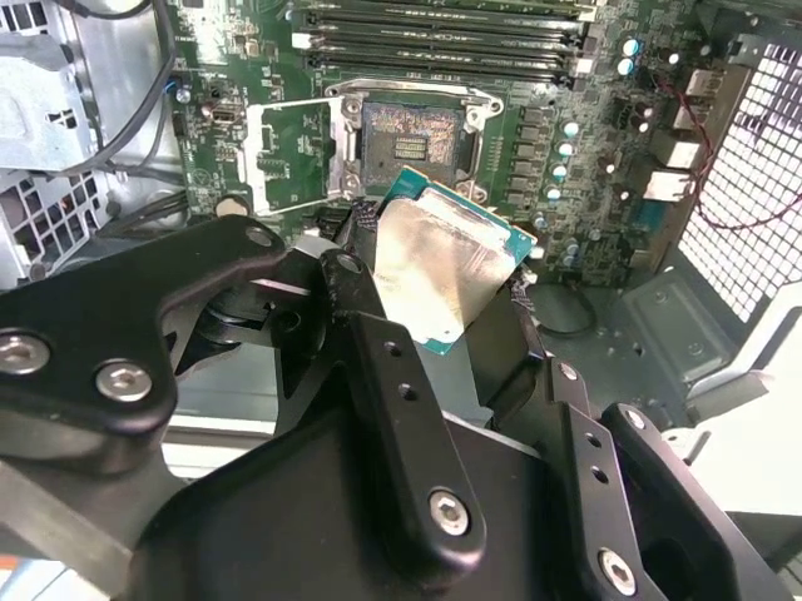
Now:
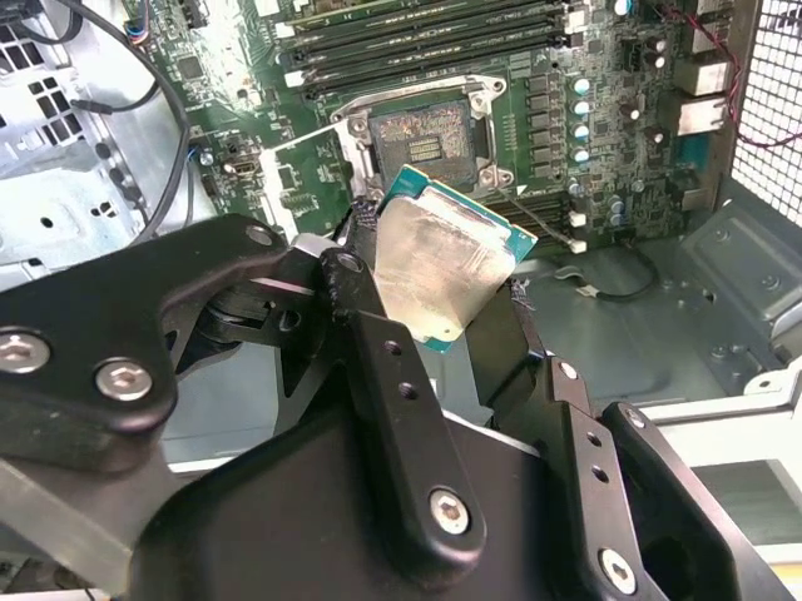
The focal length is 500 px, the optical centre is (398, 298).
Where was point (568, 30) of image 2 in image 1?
[573, 74]
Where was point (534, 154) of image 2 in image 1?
[511, 181]
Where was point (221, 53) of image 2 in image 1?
out of view
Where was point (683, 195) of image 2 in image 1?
[633, 253]
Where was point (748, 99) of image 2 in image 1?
[710, 182]
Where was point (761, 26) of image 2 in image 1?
[735, 121]
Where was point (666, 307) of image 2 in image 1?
[595, 351]
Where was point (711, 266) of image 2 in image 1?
[645, 322]
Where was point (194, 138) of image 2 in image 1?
[176, 70]
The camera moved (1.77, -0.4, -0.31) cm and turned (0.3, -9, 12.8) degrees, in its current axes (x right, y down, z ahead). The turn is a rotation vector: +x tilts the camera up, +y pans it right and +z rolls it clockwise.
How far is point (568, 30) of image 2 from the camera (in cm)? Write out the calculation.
Match in image 1: (573, 74)
Lens distortion: small
Corrected for the turn = (573, 74) rotated by (-0.3, 9, -12.8) degrees = (607, 19)
Parallax in x = 607 − 568 = 39 px
Pixels from centre = 607 − 398 = 209 px
Depth = (focal length × move right − pixels from centre × move ahead) ÷ parallax = (500 × 1.77 − 209 × (-0.31)) ÷ 39 = (885 − (-64.79)) ÷ 39 = 949.79 ÷ 39 = 24.4 cm
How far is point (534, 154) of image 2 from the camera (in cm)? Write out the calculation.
Match in image 1: (511, 181)
Lens distortion: small
Corrected for the turn = (511, 181) rotated by (-0.3, 9, -12.8) degrees = (566, 146)
Parallax in x = 566 − 534 = 32 px
Pixels from centre = 566 − 398 = 168 px
Depth = (focal length × move right − pixels from centre × move ahead) ÷ parallax = (500 × 1.77 − 168 × (-0.31)) ÷ 32 = (885 − (-52.08)) ÷ 32 = 937.08 ÷ 32 = 29.3 cm
